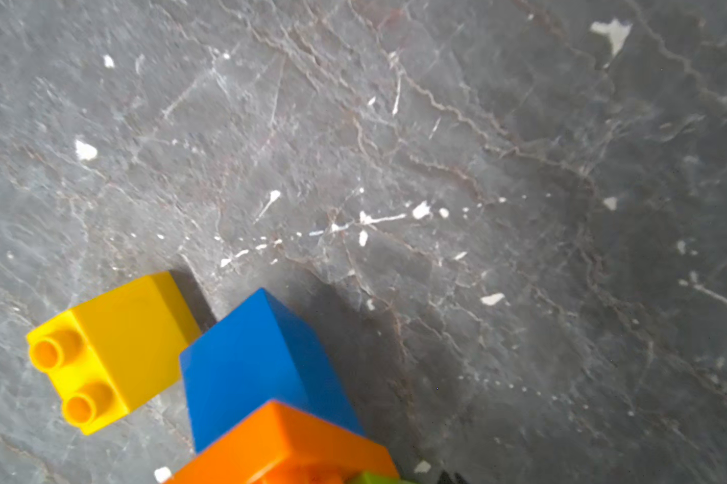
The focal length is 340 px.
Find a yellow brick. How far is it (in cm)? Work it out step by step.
Pixel: (107, 348)
Edge pixels: (91, 300), (145, 401)
Size in the image = sqrt((145 - 91)^2 + (401 - 300)^2) = 115 px
Physical size ≈ 3.1 cm
Distance = focal length * physical size / size in the image = 340 * 3.1 / 115 = 9.2 cm
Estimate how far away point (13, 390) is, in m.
0.130
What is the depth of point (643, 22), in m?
0.102
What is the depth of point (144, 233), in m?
0.119
